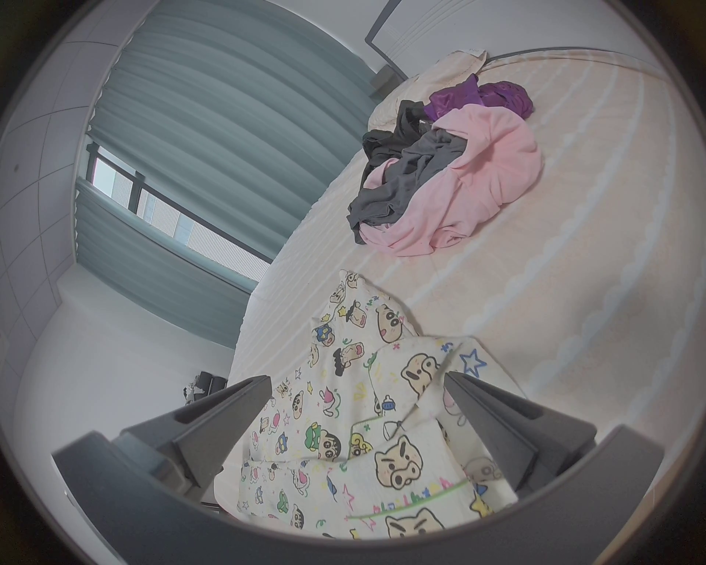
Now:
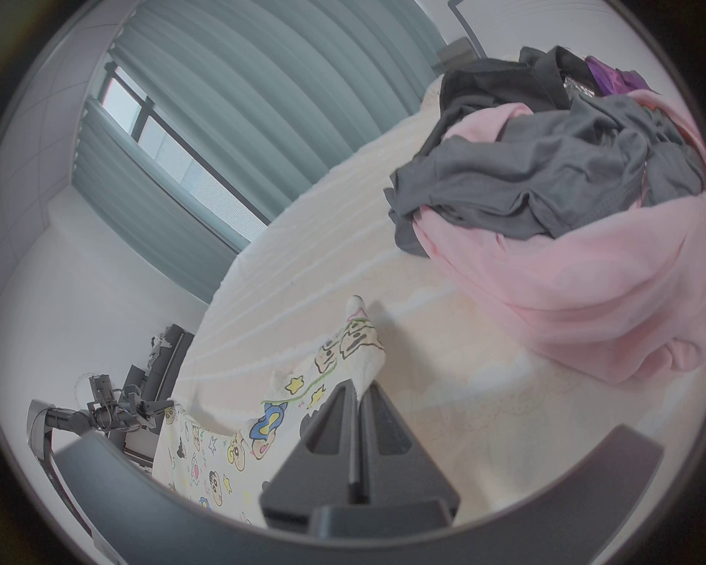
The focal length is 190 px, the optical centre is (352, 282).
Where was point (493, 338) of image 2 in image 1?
[389, 260]
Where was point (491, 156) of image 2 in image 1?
[376, 194]
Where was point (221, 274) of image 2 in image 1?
[237, 316]
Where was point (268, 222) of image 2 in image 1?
[271, 260]
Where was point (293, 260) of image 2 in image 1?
[305, 273]
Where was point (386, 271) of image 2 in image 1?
[354, 255]
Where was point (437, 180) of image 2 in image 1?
[361, 210]
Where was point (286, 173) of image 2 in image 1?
[276, 216]
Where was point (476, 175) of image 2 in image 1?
[374, 203]
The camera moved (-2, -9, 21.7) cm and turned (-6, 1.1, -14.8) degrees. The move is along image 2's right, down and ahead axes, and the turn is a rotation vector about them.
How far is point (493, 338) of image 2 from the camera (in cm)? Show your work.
Same point in image 1: (389, 260)
Lens distortion: too large to triangulate
Depth ~ 10.1 cm
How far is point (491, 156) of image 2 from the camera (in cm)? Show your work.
Same point in image 1: (376, 194)
Lens distortion: too large to triangulate
Depth ~ 10.7 cm
